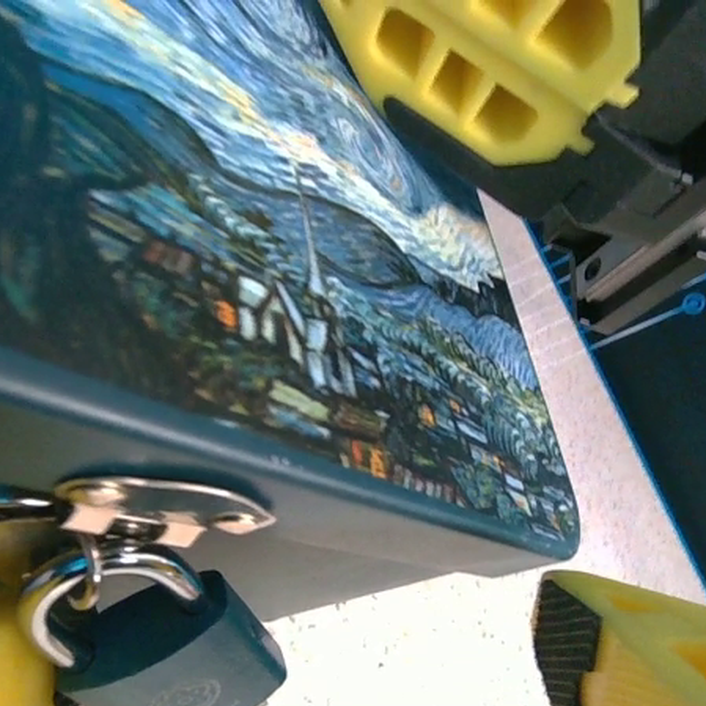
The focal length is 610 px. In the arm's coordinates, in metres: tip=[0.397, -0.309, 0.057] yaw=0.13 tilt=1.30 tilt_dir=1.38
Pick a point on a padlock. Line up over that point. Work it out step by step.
Padlock: pixel (169, 670)
Going straight down, the gripper lands at: (310, 601)
Gap right in the image: about -0.021 m
Gap up in the image: about -0.013 m
Image right, in the arm's axes = (cos(yaw), sin(yaw)) = (cos(0.13), sin(0.13)) = (0.992, 0.130)
Image up, in the arm's axes = (-sin(yaw), cos(yaw)) = (-0.130, 0.992)
Move = gap right * image right + gap up * image up = -0.021 * (0.992, 0.130) + (-0.013) * (-0.130, 0.992) = (-0.019, -0.016) m
Goal = tip + move = (0.397, -0.309) + (-0.019, -0.016) = (0.378, -0.325) m
Length of the move = sqrt((-0.019)^2 + (-0.016)^2) = 0.025 m
Already lined up (within 0.02 m)? 0.025 >= 0.02, so no
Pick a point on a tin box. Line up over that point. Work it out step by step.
Tin box: pixel (269, 299)
Going straight down, the gripper lands at: (310, 601)
Gap right in the image: about -0.038 m
Gap up in the image: about 0.016 m
Image right, in the arm's axes = (cos(yaw), sin(yaw)) = (cos(0.13), sin(0.13)) = (0.992, 0.130)
Image up, in the arm's axes = (-sin(yaw), cos(yaw)) = (-0.130, 0.992)
Move = gap right * image right + gap up * image up = -0.038 * (0.992, 0.130) + 0.016 * (-0.130, 0.992) = (-0.040, 0.011) m
Goal = tip + move = (0.397, -0.309) + (-0.040, 0.011) = (0.357, -0.298) m
Length of the move = sqrt((-0.040)^2 + 0.011^2) = 0.041 m
Already lined up (within 0.02 m)? 0.041 >= 0.02, so no
